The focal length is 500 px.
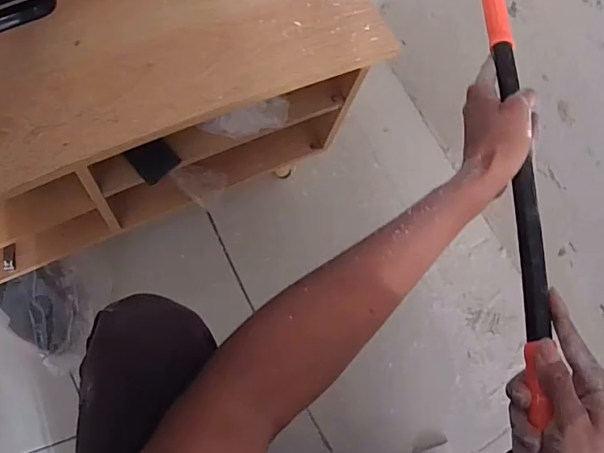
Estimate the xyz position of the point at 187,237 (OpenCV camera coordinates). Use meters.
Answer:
(-0.171, 0.019, 0.735)

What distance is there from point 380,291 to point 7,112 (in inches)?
13.40

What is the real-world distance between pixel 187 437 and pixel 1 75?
33.6cm

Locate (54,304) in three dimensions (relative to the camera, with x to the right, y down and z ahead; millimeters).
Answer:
(-334, 113, 605)

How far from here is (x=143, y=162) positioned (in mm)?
494

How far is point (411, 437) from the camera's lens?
0.70 m

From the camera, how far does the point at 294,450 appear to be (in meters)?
0.68

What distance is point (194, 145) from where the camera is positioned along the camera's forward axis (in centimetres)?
49.7

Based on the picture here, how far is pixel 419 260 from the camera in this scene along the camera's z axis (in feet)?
1.21

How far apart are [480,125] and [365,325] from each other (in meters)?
0.20

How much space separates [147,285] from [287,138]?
11.15 inches

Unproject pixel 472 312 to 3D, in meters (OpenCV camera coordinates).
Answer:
(0.280, 0.151, 0.794)

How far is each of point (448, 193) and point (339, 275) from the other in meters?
0.11

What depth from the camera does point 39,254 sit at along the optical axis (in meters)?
0.57

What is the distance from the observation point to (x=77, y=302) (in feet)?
1.99

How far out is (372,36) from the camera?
1.462 feet

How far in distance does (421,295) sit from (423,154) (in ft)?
0.86

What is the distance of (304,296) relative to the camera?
0.34 m
